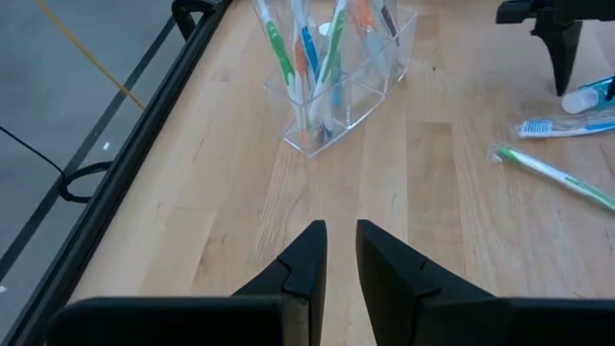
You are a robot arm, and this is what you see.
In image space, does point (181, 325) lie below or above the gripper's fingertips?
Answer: below
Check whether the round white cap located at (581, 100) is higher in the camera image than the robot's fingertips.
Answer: yes
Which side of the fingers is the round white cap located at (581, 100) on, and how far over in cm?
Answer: 27.0 cm right
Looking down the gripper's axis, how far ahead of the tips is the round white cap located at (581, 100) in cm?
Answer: 23.1 cm
